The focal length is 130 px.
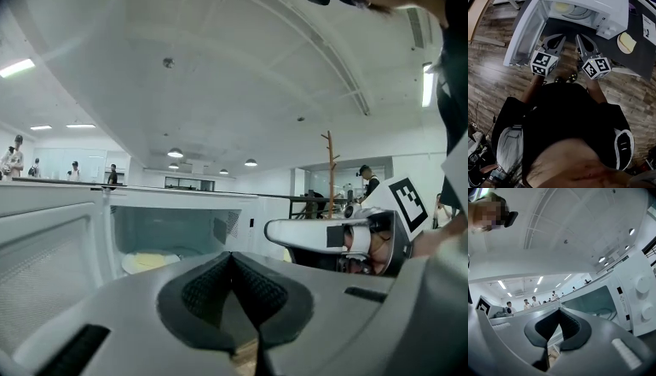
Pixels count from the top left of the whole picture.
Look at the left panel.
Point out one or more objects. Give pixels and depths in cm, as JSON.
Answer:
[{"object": "food", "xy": [150, 262], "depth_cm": 26.6}]

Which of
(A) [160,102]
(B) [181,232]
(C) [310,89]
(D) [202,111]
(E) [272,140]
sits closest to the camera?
(B) [181,232]

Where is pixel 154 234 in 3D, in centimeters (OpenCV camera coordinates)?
(-29.3, 17.1, 41.1)

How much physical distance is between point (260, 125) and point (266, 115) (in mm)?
520

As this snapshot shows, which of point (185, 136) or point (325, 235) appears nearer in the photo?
point (325, 235)

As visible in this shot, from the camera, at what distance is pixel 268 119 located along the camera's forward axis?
384.7 centimetres

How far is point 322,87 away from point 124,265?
13.163ft

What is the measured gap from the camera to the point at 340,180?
4158mm

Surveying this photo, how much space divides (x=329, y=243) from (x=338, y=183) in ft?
18.645

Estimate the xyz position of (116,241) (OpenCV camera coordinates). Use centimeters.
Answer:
(-24.3, 11.0, 19.7)

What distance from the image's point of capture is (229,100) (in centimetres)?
310.7

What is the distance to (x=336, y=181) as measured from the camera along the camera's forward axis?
428.8 centimetres

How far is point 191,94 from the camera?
2784mm

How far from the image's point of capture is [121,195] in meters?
0.182

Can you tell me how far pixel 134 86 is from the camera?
78.45 inches

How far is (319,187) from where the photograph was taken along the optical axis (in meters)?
4.681

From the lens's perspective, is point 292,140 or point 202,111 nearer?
point 202,111

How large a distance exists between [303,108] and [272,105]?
90.9 centimetres
